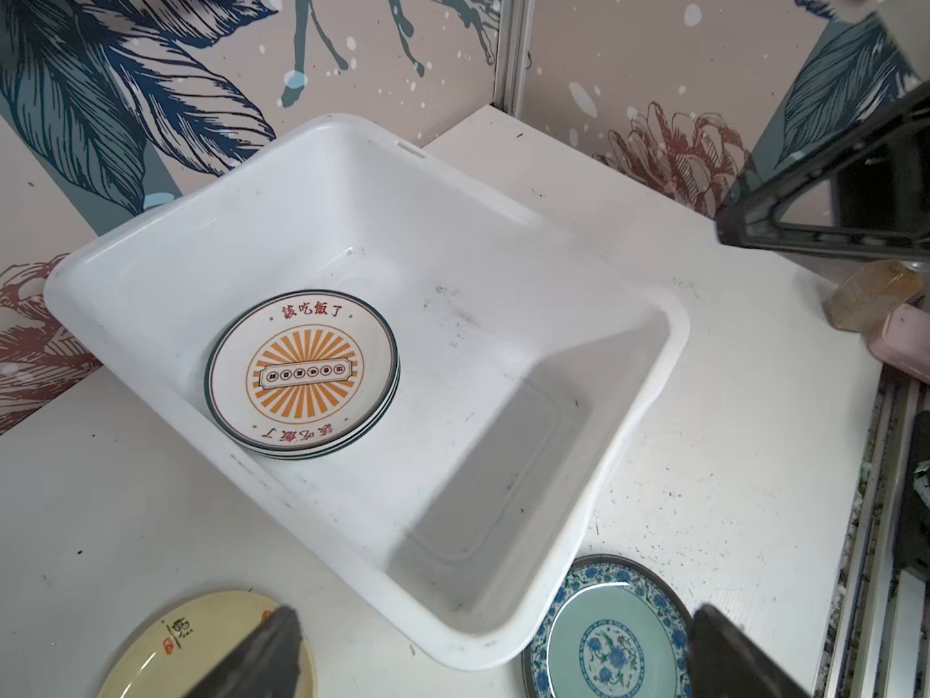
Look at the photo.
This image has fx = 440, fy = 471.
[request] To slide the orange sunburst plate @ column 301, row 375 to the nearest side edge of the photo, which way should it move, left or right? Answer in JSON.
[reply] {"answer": "left"}
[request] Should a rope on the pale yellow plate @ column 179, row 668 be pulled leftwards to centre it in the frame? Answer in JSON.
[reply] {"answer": "no"}
